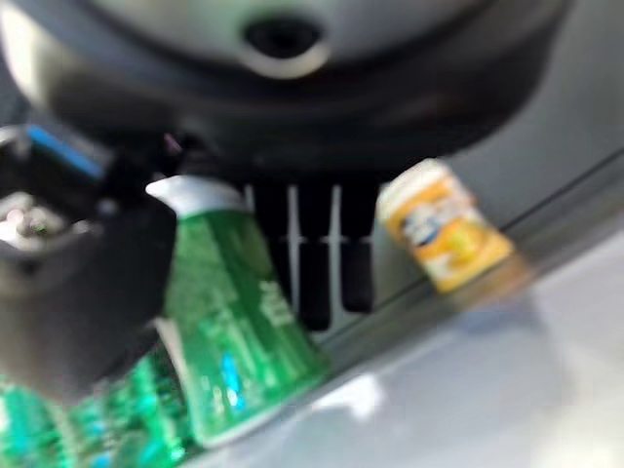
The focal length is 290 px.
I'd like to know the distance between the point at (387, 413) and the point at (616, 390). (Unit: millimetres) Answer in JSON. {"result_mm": 68}
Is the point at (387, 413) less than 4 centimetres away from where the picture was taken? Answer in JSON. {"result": false}
